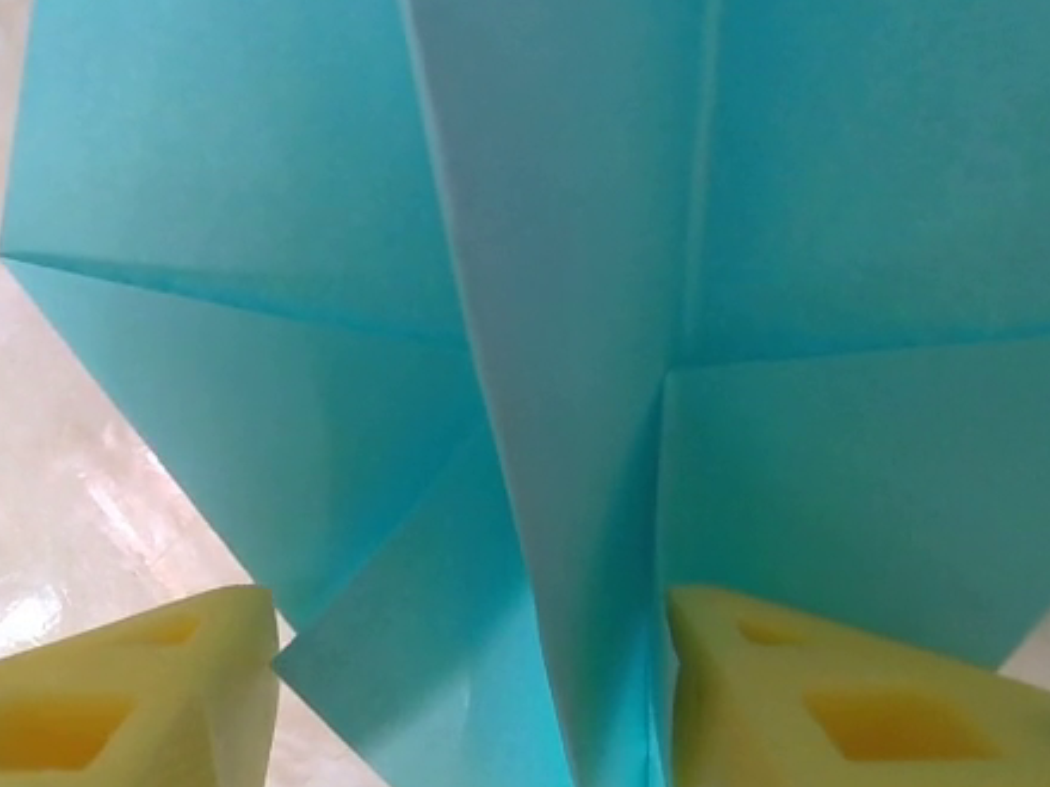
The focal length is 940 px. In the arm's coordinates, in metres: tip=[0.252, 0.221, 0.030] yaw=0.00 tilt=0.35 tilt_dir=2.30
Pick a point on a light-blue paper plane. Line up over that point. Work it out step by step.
Light-blue paper plane: at (619, 146)
Going straight down, the gripper lands at: (483, 596)
Error right in the picture: about 0.012 m
Error up in the picture: about 0.047 m
Picture right, in the arm's axes = (cos(yaw), sin(yaw)) = (cos(0.00), sin(0.00)) = (1.000, 0.000)
Picture up, in the arm's axes = (-sin(yaw), cos(yaw)) = (0.000, 1.000)
Move = error right * picture right + error up * picture up = 0.012 * (1.000, 0.000) + 0.047 * (0.000, 1.000) = (0.012, 0.047) m
Target = tip + move = (0.252, 0.221) + (0.012, 0.047) = (0.264, 0.268) m
Length of the move = sqrt(0.012^2 + 0.047^2) = 0.049 m
Lined up before moving (within 0.02 m)? 0.049 >= 0.02, so no
